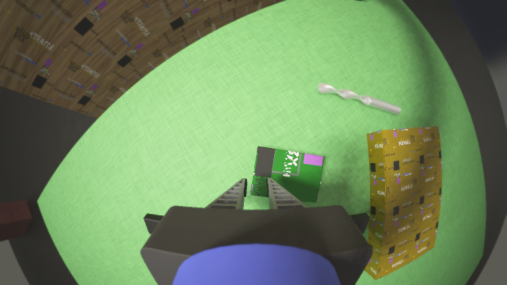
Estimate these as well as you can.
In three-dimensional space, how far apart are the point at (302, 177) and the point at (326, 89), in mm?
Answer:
101 mm
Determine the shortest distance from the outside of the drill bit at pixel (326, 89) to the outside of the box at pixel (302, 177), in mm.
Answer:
71 mm
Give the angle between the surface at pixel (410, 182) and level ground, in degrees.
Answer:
0 degrees
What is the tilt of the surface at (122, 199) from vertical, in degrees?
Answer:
90 degrees
